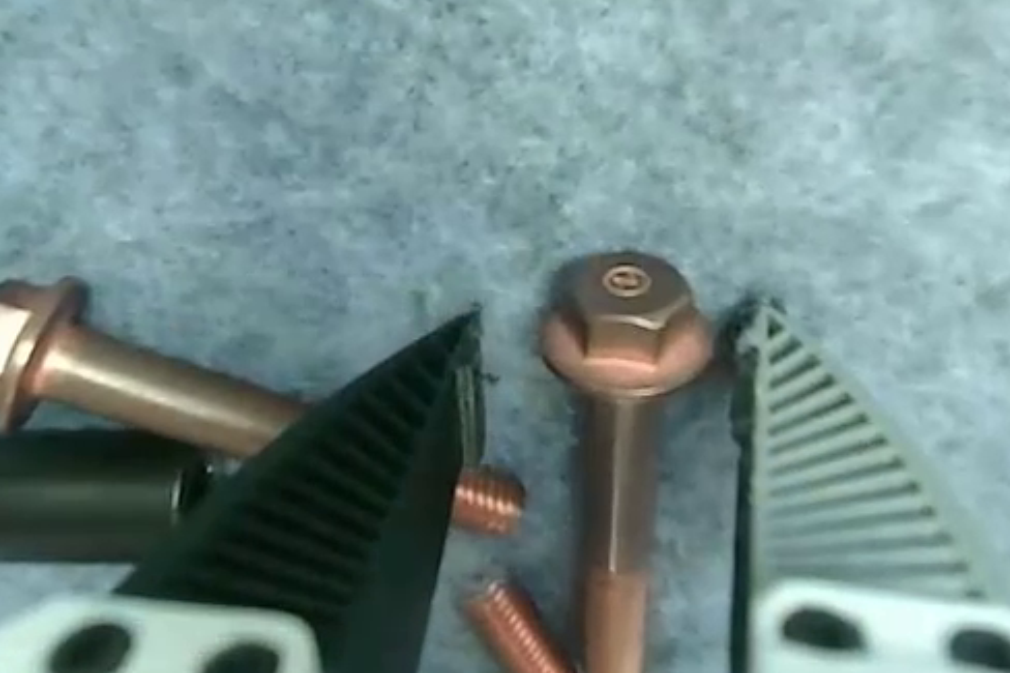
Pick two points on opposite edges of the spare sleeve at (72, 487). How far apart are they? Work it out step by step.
Real size ≈ 1.7 cm
Endpoints: (71, 561), (73, 429)
Size in the image = sqrt((73 - 71)^2 + (561 - 429)^2) = 132 px
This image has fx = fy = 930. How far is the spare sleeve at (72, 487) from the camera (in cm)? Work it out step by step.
Depth = focal length * real size / size in the image = 930 * 1.7 / 132 = 12.0 cm
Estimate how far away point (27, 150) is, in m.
0.112
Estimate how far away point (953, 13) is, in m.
0.102
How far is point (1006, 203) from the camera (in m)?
0.111
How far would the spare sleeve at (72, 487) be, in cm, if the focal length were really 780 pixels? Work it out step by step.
Depth = focal length * real size / size in the image = 780 * 1.7 / 132 = 10.0 cm
